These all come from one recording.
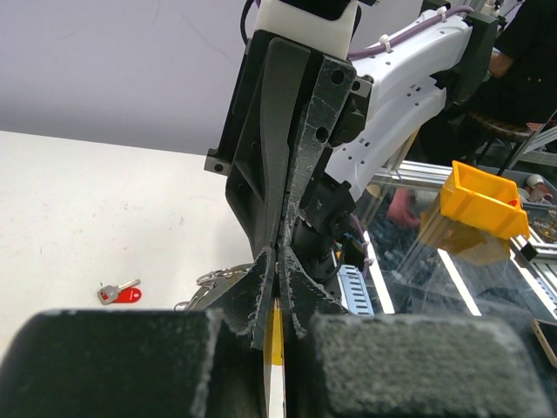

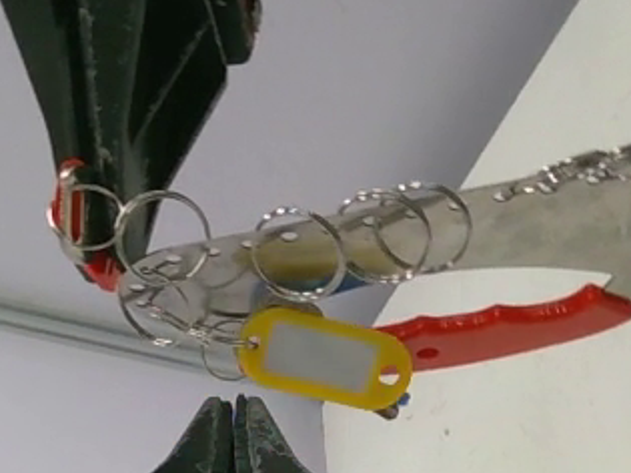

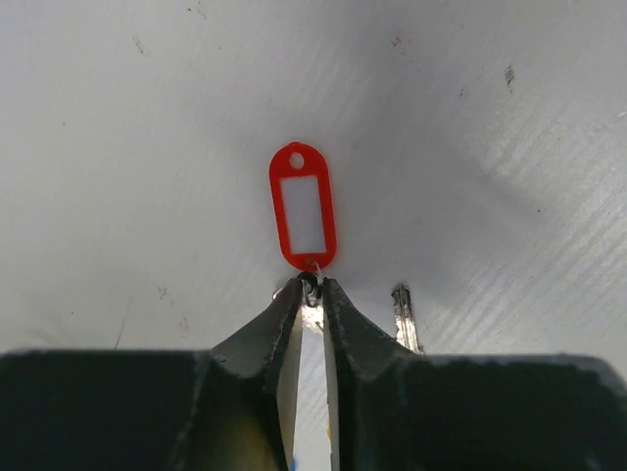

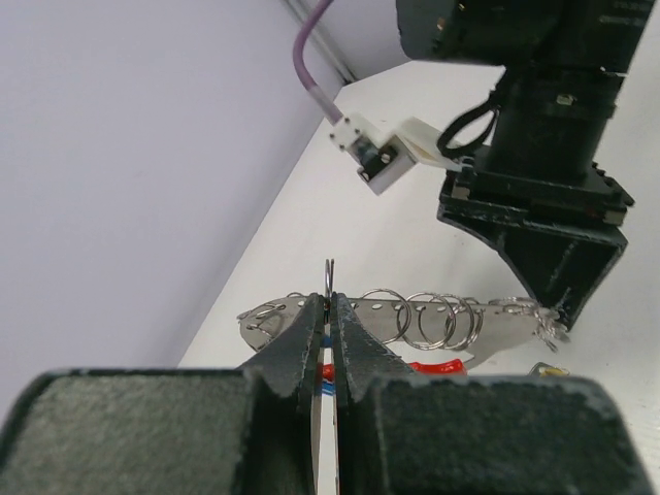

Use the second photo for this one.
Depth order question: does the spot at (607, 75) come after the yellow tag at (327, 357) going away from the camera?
Yes
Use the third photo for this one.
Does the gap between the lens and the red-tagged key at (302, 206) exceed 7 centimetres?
Yes
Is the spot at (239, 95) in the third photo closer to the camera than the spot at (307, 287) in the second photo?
Yes
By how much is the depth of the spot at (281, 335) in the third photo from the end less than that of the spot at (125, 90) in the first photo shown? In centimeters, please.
47.3
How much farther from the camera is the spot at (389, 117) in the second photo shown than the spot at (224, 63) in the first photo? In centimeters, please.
15.4
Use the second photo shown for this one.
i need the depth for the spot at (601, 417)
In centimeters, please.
51.6
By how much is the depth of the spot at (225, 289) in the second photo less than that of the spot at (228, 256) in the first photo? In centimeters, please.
33.0
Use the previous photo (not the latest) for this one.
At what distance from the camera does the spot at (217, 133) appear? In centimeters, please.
14.5
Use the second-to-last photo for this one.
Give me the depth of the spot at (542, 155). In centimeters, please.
11.6
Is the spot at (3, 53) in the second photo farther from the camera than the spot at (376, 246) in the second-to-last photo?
Yes
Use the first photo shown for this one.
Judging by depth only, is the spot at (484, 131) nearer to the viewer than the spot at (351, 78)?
No
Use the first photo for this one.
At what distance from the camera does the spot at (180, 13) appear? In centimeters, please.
59.4
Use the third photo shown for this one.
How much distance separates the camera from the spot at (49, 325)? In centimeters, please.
21.3
